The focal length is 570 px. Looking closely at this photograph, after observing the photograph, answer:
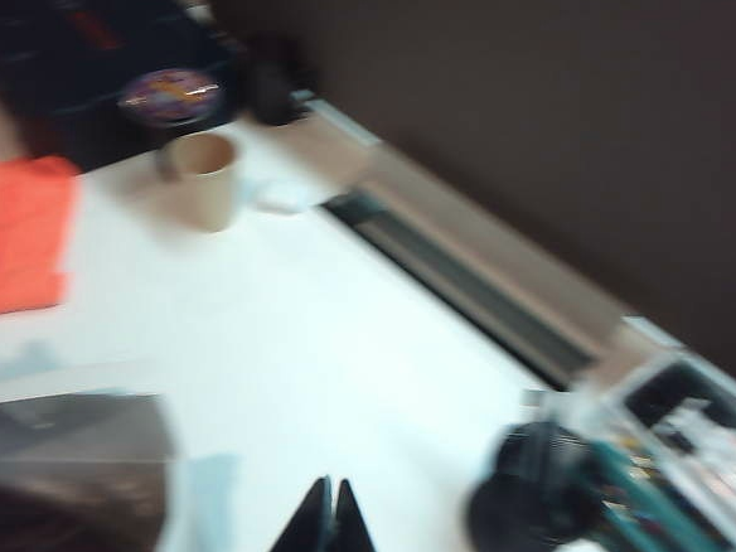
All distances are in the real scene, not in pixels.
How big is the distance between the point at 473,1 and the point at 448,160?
18.5 centimetres

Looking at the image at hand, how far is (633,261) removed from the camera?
576 millimetres

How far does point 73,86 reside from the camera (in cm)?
67.6

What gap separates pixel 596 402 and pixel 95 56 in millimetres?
709

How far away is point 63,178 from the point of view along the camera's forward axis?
683 millimetres

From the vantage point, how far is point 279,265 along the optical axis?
25.36 inches

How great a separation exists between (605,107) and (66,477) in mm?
503

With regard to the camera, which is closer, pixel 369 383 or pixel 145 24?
pixel 369 383

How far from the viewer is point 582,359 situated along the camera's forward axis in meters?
0.596

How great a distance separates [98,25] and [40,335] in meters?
0.441

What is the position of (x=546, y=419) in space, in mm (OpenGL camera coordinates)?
(132, -106, -423)

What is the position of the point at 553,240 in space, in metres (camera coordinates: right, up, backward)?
(0.208, 0.040, -0.635)

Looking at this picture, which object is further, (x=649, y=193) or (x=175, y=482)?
(x=649, y=193)

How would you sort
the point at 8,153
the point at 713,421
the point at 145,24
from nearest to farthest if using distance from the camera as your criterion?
the point at 713,421
the point at 8,153
the point at 145,24

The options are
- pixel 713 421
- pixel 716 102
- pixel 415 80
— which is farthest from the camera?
pixel 415 80

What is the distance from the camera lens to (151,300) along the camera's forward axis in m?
0.598

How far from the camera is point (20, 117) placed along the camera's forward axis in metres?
0.646

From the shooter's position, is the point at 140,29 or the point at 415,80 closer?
the point at 415,80

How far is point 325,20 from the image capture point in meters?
0.720

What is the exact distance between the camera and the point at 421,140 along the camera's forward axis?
0.707m

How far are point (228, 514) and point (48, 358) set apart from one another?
0.757ft

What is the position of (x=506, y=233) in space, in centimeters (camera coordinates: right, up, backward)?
(15.4, 4.7, -63.4)

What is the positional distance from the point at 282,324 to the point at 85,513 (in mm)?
265
